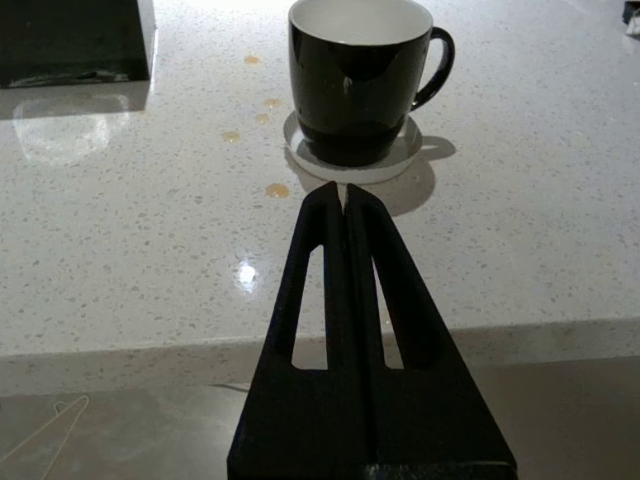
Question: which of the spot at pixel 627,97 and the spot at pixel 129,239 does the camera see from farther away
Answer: The spot at pixel 627,97

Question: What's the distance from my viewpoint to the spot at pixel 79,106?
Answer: Around 439 millimetres

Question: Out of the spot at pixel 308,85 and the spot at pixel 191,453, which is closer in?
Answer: The spot at pixel 308,85

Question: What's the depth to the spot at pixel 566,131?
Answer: Around 444 millimetres

